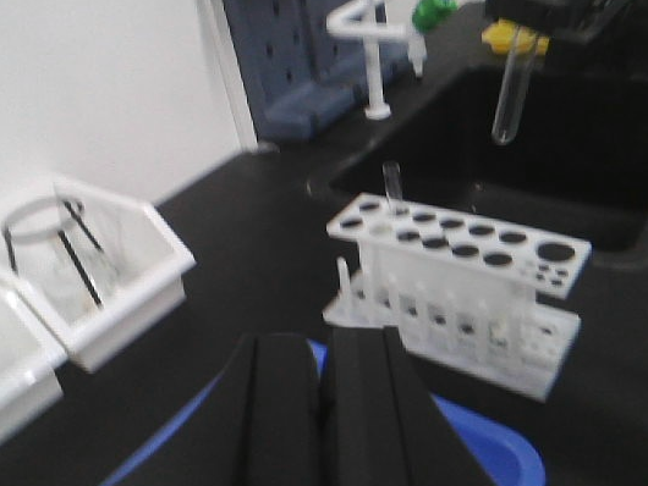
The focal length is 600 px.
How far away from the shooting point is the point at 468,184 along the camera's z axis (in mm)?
1205

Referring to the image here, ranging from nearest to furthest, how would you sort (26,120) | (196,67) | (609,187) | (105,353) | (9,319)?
(9,319) < (105,353) < (26,120) < (196,67) < (609,187)

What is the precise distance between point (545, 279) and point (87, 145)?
0.584 meters

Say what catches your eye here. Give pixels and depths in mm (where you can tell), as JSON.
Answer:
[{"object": "rack", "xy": [465, 287], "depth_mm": 523}, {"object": "black sink", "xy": [575, 141], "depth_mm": 1061}, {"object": "white tap", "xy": [379, 31], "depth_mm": 795}, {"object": "test tube", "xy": [511, 92]}, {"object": "blue tray", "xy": [489, 446], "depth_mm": 445}]

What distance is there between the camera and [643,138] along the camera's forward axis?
3.242 feet

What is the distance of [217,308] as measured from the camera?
660mm

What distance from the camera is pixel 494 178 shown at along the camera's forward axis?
3.923 feet

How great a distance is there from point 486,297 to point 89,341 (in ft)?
1.230

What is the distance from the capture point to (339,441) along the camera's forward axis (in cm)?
8.9

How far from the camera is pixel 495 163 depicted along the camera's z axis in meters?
1.178

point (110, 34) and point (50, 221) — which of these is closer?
point (50, 221)

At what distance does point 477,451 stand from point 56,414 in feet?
1.234

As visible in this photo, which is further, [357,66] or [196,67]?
[357,66]

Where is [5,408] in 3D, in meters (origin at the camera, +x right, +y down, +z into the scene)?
(-0.280, 0.145, 0.533)

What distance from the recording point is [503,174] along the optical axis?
3.871 ft

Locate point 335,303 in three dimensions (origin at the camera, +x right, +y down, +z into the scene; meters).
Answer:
(0.012, 0.063, 0.631)

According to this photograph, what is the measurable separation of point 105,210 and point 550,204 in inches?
31.18

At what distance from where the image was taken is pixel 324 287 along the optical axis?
26.10 inches
